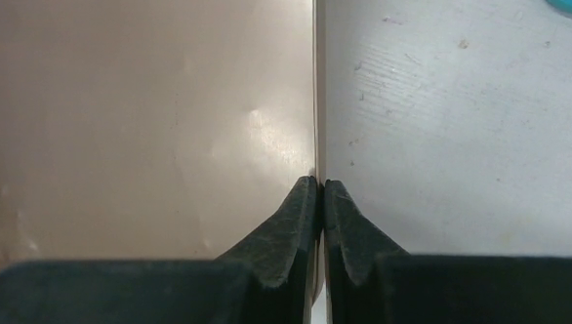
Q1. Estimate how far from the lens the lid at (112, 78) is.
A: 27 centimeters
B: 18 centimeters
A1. B

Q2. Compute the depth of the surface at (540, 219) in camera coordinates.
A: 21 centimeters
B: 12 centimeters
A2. A

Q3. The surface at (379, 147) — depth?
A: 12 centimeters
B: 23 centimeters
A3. B

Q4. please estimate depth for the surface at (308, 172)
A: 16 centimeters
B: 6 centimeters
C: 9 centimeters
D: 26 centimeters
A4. A

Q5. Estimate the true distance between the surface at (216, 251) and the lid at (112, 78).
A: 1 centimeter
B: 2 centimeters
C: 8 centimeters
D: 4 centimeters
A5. C

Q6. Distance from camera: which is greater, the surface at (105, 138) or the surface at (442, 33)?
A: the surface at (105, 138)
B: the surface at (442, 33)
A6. B

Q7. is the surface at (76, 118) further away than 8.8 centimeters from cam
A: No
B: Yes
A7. B

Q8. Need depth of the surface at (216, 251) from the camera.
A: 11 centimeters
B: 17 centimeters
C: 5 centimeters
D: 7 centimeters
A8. B

